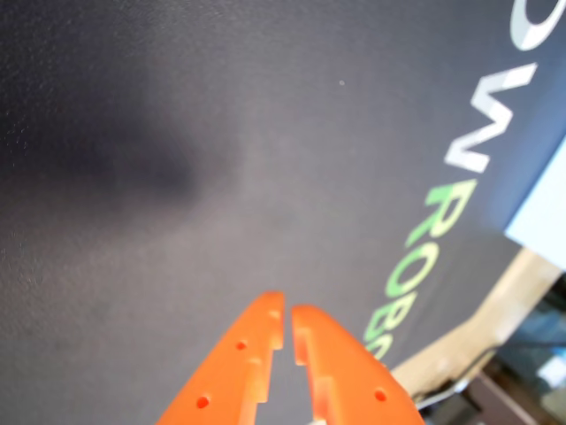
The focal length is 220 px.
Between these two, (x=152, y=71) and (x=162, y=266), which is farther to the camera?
(x=162, y=266)

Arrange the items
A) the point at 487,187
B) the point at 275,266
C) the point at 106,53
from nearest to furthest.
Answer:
the point at 106,53, the point at 275,266, the point at 487,187

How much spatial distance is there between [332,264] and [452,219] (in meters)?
0.187

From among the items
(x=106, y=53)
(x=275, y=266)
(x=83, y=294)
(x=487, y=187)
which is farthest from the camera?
(x=487, y=187)

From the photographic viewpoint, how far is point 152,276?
0.138 meters

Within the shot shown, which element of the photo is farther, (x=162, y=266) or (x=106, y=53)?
(x=162, y=266)

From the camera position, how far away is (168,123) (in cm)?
10.7

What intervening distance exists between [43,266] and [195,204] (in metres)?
0.080

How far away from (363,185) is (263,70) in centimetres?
11.8

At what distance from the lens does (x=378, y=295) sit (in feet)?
0.929

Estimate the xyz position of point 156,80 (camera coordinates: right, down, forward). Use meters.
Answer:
(-0.054, -0.060, 0.098)

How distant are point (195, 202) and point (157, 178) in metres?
0.023

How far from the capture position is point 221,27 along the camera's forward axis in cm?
10.0

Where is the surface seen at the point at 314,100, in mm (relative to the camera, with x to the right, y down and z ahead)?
(23, -69, 134)

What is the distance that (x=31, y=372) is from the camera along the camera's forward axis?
130 mm

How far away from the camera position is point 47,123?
89mm

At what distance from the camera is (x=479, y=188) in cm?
27.3

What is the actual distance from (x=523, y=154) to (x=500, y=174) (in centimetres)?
4.8

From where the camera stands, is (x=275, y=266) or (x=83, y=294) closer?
(x=83, y=294)

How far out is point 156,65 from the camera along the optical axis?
0.096 m

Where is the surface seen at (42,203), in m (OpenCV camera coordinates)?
(-0.108, -0.004, 0.099)

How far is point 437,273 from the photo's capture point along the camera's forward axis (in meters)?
0.331

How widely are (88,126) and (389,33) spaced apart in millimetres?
176
